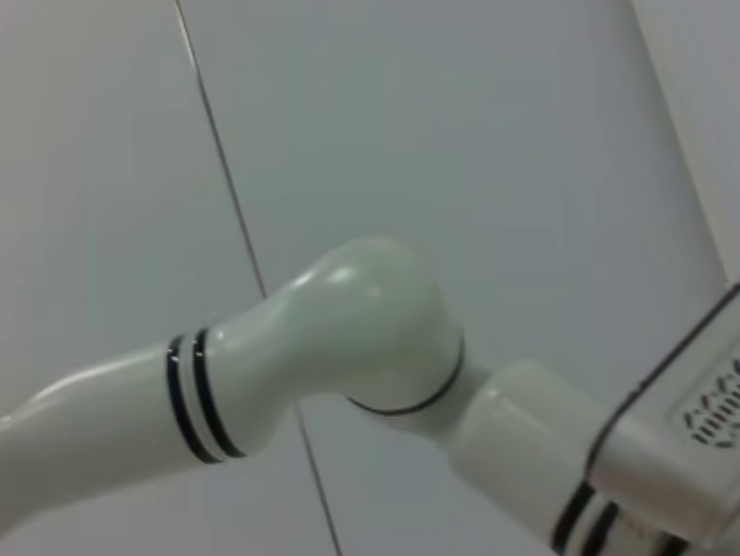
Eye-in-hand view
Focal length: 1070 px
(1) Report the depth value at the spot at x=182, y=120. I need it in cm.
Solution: 88.3 cm.
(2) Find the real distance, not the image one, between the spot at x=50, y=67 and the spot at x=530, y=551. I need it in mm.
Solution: 553 mm.
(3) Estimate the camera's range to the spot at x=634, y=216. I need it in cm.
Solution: 93.1 cm.
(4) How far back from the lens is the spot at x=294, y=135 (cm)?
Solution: 89.6 cm.
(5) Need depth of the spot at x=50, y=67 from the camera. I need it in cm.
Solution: 87.3 cm.
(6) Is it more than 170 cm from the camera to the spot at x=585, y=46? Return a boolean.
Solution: False
